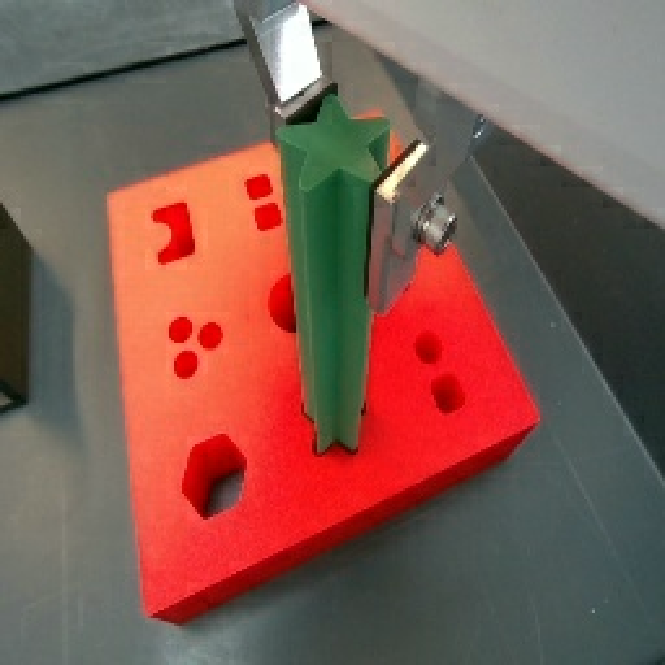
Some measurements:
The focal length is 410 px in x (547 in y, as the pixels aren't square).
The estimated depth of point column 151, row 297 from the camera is 27 centimetres.
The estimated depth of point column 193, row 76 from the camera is 44 centimetres.
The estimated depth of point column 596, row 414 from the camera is 29 centimetres.
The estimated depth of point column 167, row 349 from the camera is 25 centimetres.
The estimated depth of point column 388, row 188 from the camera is 11 centimetres.
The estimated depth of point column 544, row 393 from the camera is 30 centimetres.
